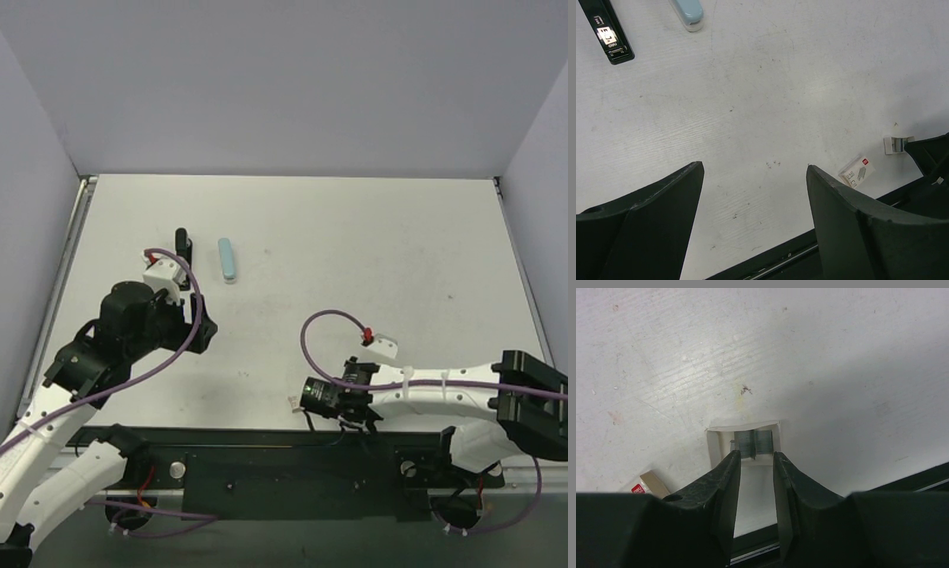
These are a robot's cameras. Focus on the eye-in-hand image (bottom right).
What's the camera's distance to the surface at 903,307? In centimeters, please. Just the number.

15.0

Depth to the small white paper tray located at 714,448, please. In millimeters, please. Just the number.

170

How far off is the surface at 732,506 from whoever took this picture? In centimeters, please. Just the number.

10.7

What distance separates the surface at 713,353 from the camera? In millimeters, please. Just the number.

160

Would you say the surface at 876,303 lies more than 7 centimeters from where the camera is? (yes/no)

yes

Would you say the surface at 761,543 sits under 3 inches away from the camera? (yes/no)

no

